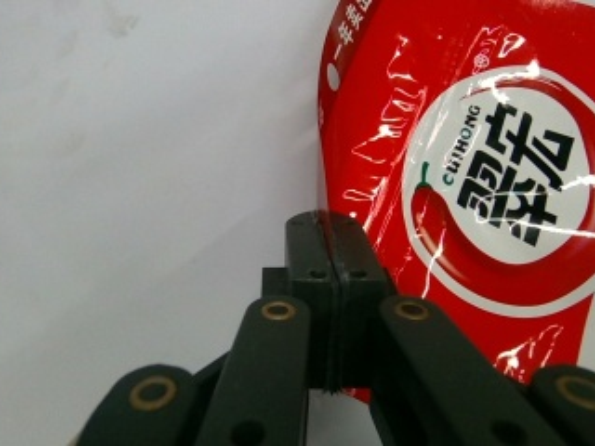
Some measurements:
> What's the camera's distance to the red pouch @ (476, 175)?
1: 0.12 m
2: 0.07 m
1
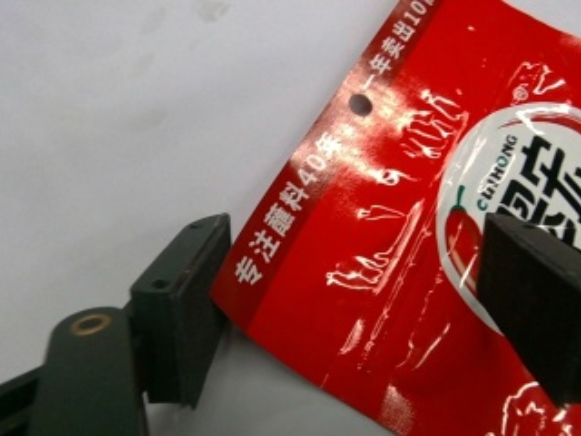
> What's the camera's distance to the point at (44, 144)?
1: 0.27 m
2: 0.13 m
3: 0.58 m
2
